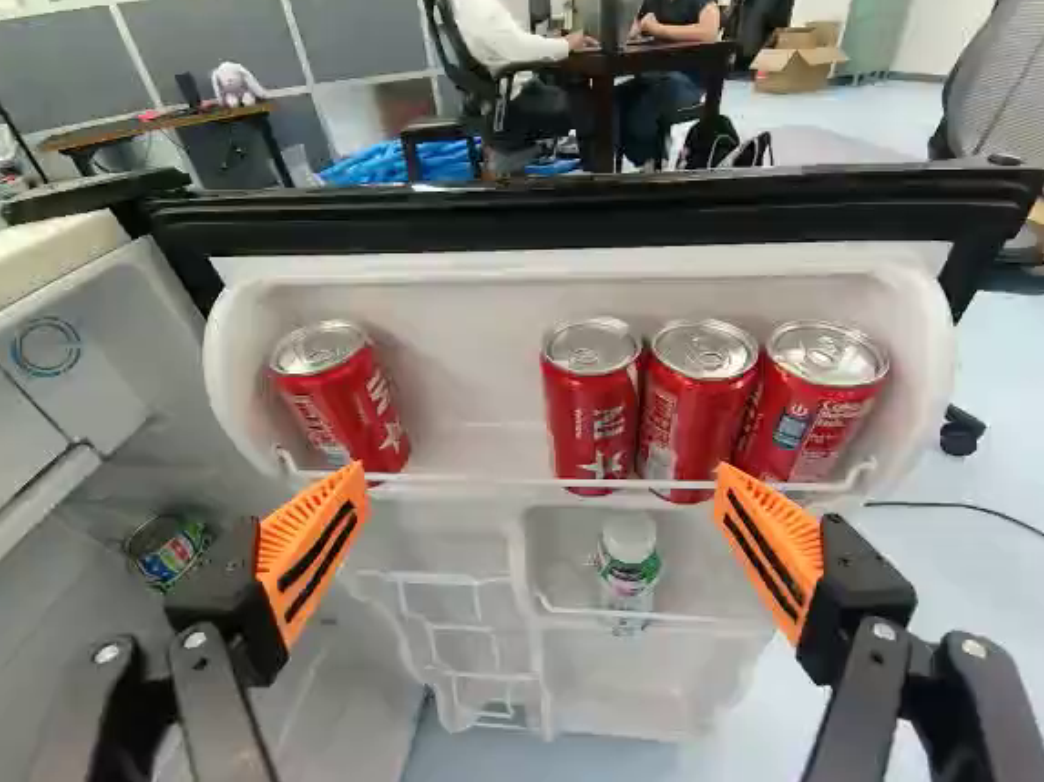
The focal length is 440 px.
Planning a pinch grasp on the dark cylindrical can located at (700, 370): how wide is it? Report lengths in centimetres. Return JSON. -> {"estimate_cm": 5.2}
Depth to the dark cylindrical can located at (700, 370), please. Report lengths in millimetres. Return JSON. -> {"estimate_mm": 218}
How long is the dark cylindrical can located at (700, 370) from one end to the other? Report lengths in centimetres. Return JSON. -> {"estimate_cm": 9.3}
